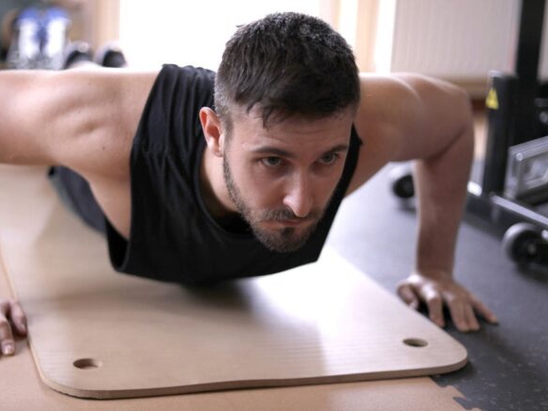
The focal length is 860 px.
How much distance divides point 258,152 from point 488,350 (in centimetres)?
68

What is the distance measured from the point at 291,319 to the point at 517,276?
0.66 meters

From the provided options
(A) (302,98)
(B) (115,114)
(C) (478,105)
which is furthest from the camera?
(C) (478,105)

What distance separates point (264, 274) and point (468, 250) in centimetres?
73

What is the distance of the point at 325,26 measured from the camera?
1.31 meters

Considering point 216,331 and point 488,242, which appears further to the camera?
point 488,242

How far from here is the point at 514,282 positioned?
2.04 metres

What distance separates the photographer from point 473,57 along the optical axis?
412 centimetres

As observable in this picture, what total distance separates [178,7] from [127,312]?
2671 mm

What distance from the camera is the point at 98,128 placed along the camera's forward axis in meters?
1.49

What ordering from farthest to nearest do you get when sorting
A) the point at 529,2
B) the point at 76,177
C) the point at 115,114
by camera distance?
the point at 529,2
the point at 76,177
the point at 115,114

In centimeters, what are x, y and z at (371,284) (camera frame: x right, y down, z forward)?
(22, 18, 192)

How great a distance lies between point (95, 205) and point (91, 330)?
431 mm

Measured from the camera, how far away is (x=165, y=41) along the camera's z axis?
13.5 ft

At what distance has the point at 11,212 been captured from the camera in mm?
2277

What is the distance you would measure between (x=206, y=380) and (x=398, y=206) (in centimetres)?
131

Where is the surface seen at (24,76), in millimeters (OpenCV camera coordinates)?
(-446, -231, 1525)

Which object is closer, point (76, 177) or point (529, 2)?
point (76, 177)

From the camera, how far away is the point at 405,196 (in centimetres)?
262

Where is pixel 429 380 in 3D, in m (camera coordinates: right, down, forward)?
(0.27, 0.30, 1.52)

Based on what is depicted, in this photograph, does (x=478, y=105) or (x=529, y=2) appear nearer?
(x=529, y=2)

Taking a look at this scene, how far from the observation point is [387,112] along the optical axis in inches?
64.7

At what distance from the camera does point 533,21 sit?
2.41m
